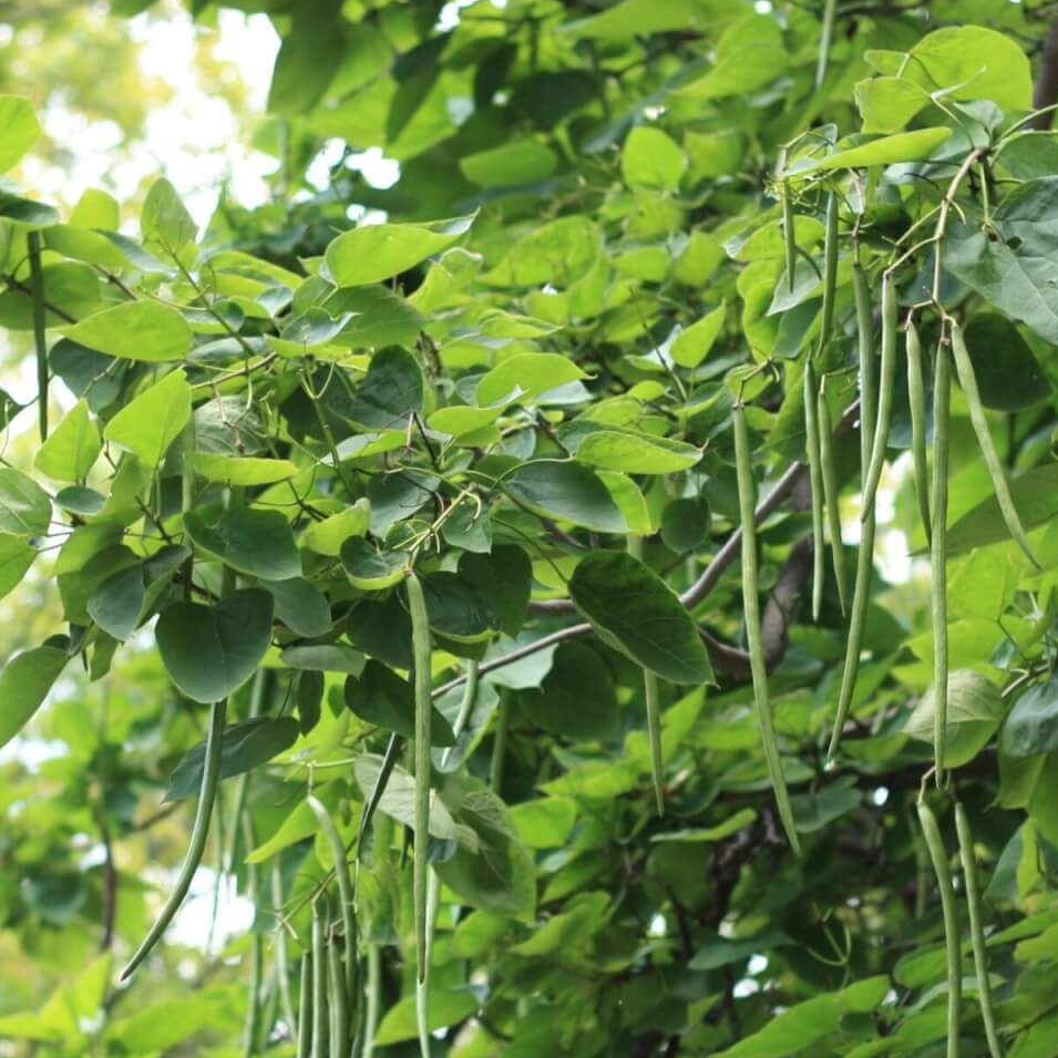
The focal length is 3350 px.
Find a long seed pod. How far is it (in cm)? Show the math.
Location: (870, 509)
Edge pixels: (829, 763), (887, 268)
Apparent span = √((887 - 829)² + (763 - 268)²) = 498 px
Actual span ≈ 28.4 cm
Depth = focal length × actual span / apparent span = 3350 × 28.4 / 498 = 191.0 cm
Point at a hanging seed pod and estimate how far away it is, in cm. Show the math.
Location: (758, 625)
Edge pixels: (736, 402), (794, 852)
Apparent span = √((794 - 736)² + (852 - 402)²) = 454 px
Actual span ≈ 27.2 cm
Depth = focal length × actual span / apparent span = 3350 × 27.2 / 454 = 200.7 cm
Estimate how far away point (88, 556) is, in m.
1.938
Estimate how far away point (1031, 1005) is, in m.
2.337
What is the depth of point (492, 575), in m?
2.032
